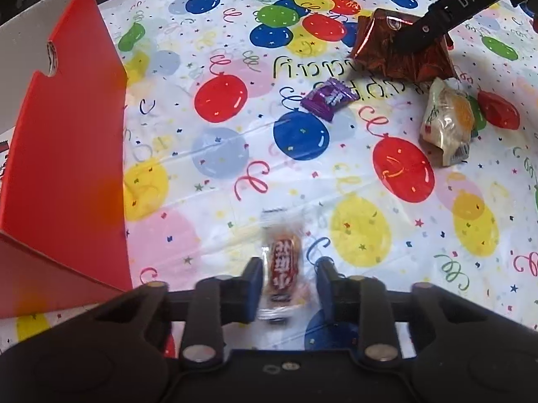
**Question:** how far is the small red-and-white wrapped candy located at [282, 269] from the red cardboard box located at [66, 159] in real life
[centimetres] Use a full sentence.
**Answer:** Going straight from the red cardboard box located at [66, 159] to the small red-and-white wrapped candy located at [282, 269] covers 12.1 cm.

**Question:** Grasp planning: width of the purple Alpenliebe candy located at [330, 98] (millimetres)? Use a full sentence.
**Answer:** Width-wise, the purple Alpenliebe candy located at [330, 98] comes in at 24 mm.

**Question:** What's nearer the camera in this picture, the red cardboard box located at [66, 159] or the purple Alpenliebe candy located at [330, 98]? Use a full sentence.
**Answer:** Of the red cardboard box located at [66, 159] and the purple Alpenliebe candy located at [330, 98], the shallower in depth is the red cardboard box.

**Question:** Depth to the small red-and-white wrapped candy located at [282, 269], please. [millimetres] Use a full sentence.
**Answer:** The small red-and-white wrapped candy located at [282, 269] sits 151 mm from the camera.

